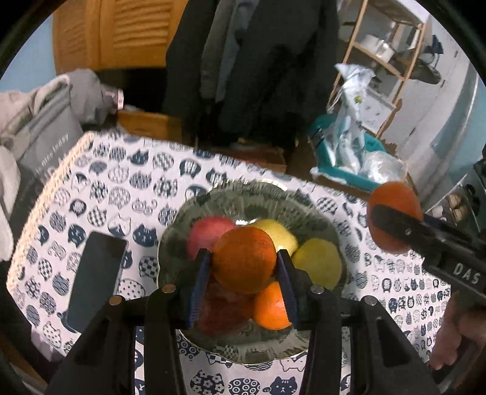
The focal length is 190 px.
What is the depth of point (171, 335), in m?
0.049
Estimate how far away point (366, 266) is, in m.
0.270
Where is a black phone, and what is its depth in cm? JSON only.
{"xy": [94, 273], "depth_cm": 18.9}
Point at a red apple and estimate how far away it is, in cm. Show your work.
Pixel: (207, 232)
Edges: (186, 250), (223, 217)
Span in pixels = sqrt((223 - 186)^2 + (250 - 217)^2) = 50 px
Actual span: about 5.8 cm
Depth = focal length * actual span / span in pixels = 190 * 5.8 / 50 = 22.0 cm
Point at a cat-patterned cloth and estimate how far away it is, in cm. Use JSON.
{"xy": [137, 182], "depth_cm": 28.2}
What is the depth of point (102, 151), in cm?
29.0
